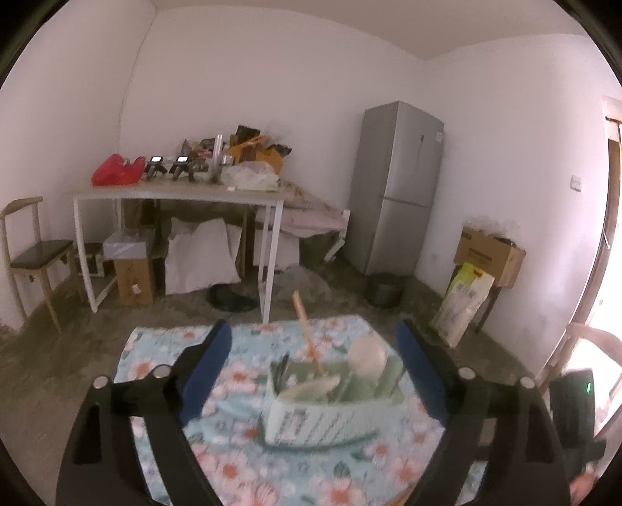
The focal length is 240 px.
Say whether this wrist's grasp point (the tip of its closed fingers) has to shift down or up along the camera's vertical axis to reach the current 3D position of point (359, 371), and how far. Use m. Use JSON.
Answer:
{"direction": "down", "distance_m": 0.096}

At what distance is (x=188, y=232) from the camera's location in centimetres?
137.5

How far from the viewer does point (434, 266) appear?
6.744ft

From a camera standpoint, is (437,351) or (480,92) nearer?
(437,351)

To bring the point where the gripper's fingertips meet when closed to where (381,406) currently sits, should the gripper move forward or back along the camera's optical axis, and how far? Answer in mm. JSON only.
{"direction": "forward", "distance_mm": 97}

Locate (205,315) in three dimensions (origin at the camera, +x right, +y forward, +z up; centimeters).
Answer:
(-59.8, 123.7, -30.2)

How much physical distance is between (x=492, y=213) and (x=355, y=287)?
127.8 centimetres

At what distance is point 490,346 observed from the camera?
4.209 feet

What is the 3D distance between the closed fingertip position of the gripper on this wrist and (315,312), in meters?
1.367

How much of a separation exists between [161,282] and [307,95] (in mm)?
2020

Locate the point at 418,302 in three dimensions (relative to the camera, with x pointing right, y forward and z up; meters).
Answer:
(0.875, 1.809, -0.326)

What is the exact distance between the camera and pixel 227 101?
1.709 metres

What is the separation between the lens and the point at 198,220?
1.780 meters

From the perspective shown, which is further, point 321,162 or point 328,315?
point 321,162

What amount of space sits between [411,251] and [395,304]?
28.18 inches

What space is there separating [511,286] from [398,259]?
43.03 inches

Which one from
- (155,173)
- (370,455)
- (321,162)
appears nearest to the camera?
(370,455)

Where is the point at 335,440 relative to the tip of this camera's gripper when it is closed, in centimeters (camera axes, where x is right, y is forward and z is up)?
(3.3, 12.5, -20.5)

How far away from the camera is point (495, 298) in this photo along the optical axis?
53.39 inches

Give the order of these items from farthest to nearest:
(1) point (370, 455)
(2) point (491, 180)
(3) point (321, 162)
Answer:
1. (3) point (321, 162)
2. (2) point (491, 180)
3. (1) point (370, 455)

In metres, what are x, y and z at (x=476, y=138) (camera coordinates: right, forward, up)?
(1.401, 1.462, 1.049)

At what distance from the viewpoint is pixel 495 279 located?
118.6cm

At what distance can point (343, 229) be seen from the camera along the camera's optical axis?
2.204m

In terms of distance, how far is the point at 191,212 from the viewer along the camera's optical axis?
5.816ft

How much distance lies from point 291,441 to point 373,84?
9.120 ft

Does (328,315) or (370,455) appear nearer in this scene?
(370,455)

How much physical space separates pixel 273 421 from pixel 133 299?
1351 millimetres
